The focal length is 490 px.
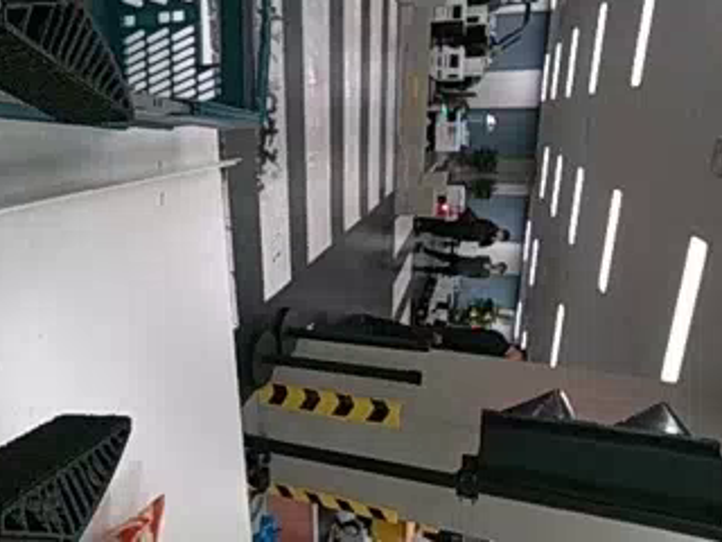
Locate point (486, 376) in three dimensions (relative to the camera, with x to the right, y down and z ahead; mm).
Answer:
(731, 623, 2976)

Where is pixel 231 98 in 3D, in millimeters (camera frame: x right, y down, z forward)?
(-119, -158, 436)

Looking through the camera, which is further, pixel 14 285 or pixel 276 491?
pixel 276 491

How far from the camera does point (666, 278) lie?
440.5cm

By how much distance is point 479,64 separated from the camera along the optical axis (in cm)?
915.8

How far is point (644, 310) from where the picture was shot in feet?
15.91

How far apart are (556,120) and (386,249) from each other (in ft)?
21.39

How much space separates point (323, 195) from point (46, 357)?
3292 mm

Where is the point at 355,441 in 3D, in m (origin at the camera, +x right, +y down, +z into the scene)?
(-0.039, 0.939, 2.701)

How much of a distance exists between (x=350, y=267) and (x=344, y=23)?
2.06 metres

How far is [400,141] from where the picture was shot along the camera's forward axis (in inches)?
262.63

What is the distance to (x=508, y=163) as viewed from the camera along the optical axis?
13.29m

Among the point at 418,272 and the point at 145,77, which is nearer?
the point at 145,77

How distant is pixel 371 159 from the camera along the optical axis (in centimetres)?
505.6

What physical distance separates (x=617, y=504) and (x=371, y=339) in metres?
1.58

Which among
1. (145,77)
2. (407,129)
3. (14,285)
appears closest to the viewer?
(14,285)

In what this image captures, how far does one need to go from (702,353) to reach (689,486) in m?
2.43

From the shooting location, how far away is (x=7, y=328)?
0.37 meters

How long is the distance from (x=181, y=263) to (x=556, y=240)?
10.00 meters

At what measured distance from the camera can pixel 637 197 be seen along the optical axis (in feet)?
17.51

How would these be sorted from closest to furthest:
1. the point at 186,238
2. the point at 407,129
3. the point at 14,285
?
the point at 14,285, the point at 186,238, the point at 407,129

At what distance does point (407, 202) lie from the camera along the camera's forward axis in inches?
266.37

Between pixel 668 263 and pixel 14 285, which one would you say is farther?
pixel 668 263
